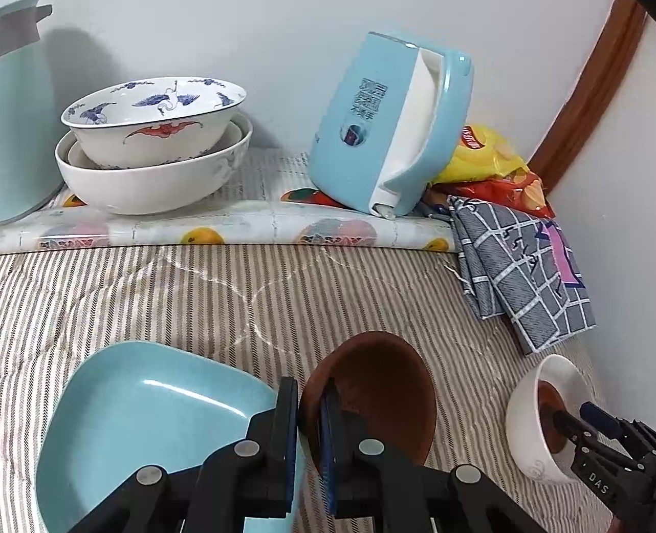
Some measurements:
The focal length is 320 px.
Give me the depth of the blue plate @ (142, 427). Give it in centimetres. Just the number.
14.3
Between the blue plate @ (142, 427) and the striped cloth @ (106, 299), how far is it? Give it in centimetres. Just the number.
11.0
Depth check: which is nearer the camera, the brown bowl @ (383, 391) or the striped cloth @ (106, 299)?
brown bowl
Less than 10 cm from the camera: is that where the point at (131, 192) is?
No.
